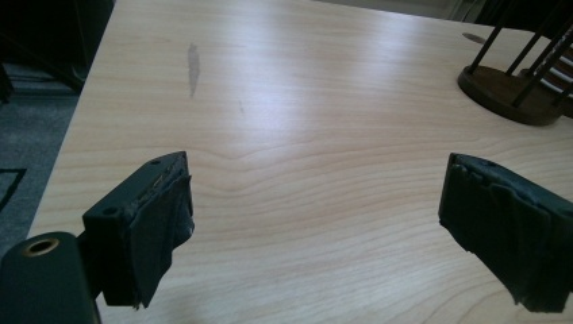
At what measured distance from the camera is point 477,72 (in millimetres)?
346

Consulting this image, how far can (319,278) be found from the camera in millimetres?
137

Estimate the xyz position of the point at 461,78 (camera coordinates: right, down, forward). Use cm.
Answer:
(20.1, -9.6, 33.4)

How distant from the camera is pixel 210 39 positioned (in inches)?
11.58

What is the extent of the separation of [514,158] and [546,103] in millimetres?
130

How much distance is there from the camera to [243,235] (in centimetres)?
14.6

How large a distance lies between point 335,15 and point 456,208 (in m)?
0.42

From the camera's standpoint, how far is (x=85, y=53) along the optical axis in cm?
105.5

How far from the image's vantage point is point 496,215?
7.6 centimetres

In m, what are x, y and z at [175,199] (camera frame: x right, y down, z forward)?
(-0.032, 0.011, 0.084)

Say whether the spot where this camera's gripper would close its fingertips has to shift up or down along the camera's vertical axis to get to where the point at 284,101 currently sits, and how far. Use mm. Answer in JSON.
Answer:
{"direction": "up", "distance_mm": 57}

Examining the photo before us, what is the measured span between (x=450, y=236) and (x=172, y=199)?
0.522ft

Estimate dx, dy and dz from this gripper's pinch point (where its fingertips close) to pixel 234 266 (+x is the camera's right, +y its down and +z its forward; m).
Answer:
(-0.033, 0.040, 0.020)

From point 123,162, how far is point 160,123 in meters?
0.04

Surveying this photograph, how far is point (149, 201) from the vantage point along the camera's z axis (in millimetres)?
70

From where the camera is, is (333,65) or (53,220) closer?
(53,220)

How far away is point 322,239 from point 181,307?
0.238 ft

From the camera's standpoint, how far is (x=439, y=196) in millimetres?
194

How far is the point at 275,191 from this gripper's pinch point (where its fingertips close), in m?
0.06

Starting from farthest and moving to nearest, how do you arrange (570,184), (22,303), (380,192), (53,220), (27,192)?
(27,192)
(570,184)
(380,192)
(53,220)
(22,303)

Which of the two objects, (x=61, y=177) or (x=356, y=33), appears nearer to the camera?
(x=61, y=177)

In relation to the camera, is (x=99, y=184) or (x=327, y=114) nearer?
(x=99, y=184)

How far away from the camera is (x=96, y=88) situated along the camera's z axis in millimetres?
205

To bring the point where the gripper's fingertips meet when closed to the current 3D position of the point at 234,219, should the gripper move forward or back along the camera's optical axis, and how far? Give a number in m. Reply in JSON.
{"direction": "forward", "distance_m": 0.038}

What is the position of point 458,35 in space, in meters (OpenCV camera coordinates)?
(0.296, -0.218, 0.500)

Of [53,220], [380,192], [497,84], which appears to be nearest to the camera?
[53,220]

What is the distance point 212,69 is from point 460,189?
22.1cm
